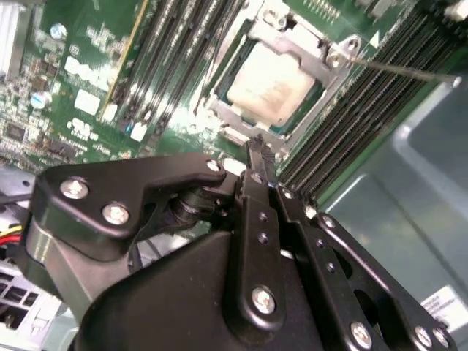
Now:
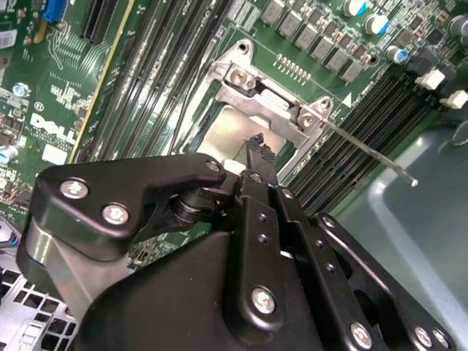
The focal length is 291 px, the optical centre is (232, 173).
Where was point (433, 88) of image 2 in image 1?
[463, 17]
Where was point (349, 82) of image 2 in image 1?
[377, 19]
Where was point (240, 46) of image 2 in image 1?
out of view
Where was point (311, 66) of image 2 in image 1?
[340, 3]
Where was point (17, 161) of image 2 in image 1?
[50, 109]
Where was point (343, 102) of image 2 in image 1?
[370, 42]
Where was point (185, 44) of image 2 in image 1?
out of view
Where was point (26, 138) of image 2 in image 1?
[60, 84]
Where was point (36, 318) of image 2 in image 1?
hidden
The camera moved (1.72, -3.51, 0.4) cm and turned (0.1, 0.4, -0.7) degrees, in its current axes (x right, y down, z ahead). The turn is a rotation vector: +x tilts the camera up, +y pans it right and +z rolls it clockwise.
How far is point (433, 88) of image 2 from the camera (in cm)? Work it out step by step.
Same point in image 1: (463, 17)
Lens distortion: small
Without the rotation = (463, 17) rotated by (-0.1, -0.4, 0.7) degrees = (461, 21)
Disparity in y = 21 − 88 = -67 px
Pixels from centre = 21 − 173 = -152 px
Depth = (focal length × move down − pixels from centre × move ahead) / disparity = (291 × (-3.51) − (-152) × 0.4) / (-67) = (-1021.41 − (-60.8)) / (-67) = -960.61 / (-67) = 14.3 cm
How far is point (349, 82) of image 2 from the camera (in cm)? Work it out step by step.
Same point in image 1: (377, 19)
Lens distortion: small
Without the rotation = (377, 19) rotated by (-0.1, -0.4, 0.7) degrees = (376, 22)
Disparity in y = 22 − 82 = -60 px
Pixels from centre = 22 − 173 = -151 px
Depth = (focal length × move down − pixels from centre × move ahead) / disparity = (291 × (-3.51) − (-151) × 0.4) / (-60) = (-1021.41 − (-60.4)) / (-60) = -961.01 / (-60) = 16.0 cm
